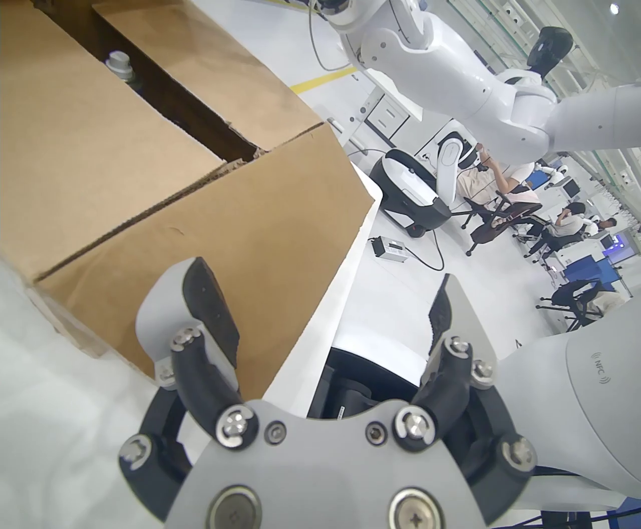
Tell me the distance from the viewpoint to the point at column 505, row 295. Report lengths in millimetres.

2770 millimetres.

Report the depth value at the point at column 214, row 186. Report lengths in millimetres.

155 millimetres.

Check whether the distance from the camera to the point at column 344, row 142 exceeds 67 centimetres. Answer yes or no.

Yes.

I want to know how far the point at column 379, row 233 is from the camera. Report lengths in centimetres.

181 centimetres.

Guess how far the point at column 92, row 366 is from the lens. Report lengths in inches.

8 inches.

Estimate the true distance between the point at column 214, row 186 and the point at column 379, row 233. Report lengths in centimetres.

173 centimetres.

